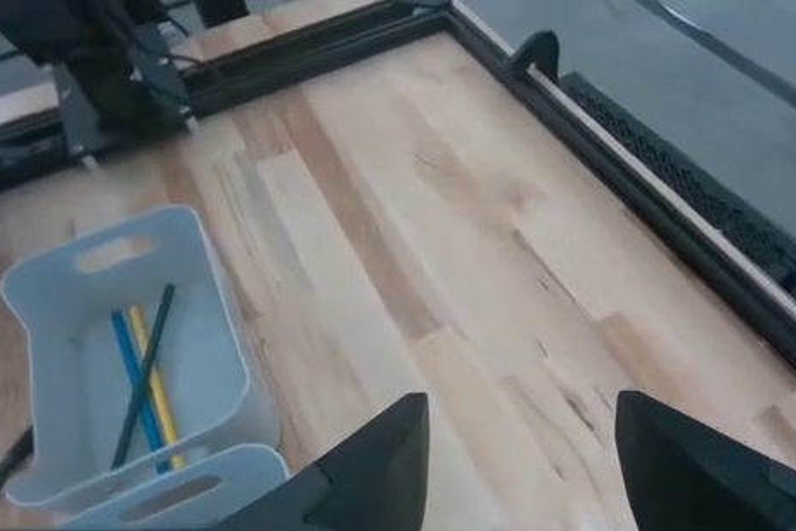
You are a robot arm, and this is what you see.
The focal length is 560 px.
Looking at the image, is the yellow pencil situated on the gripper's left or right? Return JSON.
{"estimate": "left"}
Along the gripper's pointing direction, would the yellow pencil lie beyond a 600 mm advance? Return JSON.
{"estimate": false}
